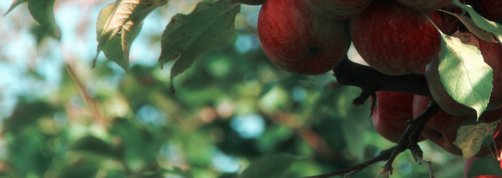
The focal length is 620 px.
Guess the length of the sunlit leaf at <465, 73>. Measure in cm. Around 5.8 cm, longest side.
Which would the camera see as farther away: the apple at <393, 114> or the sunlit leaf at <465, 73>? The apple sits farther back.
